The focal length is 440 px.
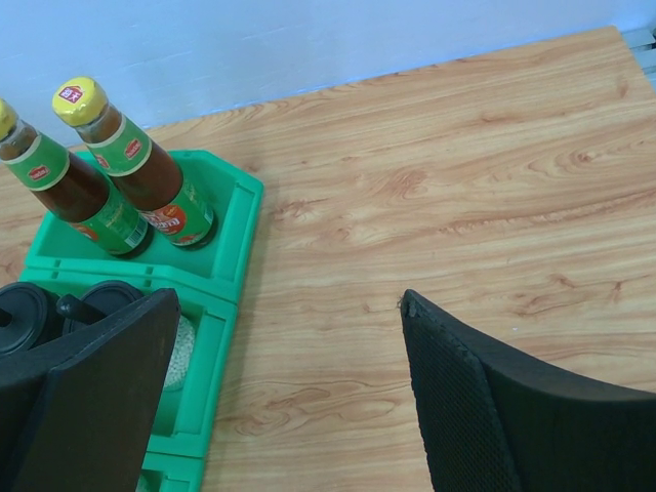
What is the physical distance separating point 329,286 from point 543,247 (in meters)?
0.186

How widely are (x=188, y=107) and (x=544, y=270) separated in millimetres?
402

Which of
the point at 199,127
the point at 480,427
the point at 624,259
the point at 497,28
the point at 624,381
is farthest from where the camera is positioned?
the point at 199,127

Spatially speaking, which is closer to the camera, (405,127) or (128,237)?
(128,237)

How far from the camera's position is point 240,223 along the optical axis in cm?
39.4

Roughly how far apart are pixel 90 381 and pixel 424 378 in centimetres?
8.2

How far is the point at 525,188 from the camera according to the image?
0.409m

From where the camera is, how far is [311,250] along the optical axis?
0.415 metres

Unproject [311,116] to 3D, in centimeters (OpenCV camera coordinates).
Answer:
(-1.9, -14.2, 48.3)

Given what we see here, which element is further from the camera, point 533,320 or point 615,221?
point 615,221

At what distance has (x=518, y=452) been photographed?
0.067m

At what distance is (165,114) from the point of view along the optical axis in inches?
19.66

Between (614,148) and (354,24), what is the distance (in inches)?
10.54

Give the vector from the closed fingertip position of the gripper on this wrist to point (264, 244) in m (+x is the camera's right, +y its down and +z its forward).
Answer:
(-0.047, -0.020, 0.277)

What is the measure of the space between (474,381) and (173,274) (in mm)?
294

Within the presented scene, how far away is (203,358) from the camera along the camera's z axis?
1.131 ft

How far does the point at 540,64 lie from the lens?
464mm

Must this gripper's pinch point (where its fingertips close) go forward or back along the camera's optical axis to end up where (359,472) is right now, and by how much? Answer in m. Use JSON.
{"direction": "forward", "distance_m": 0.184}

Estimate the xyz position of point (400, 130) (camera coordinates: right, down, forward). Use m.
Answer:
(0.073, -0.119, 0.457)

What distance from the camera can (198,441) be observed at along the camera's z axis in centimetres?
32.3

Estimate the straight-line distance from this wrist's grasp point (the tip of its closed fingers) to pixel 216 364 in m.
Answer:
0.228

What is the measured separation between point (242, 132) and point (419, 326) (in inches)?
16.18

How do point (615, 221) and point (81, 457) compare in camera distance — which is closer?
point (81, 457)

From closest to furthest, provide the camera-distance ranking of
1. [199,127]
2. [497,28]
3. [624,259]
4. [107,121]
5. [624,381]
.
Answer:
[107,121], [624,381], [624,259], [497,28], [199,127]

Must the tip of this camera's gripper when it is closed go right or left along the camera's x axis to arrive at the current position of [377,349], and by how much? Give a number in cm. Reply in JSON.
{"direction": "right", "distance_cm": 5.5}

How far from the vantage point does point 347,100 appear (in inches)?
19.05

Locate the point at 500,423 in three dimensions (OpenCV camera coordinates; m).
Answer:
(0.028, 0.029, 0.072)
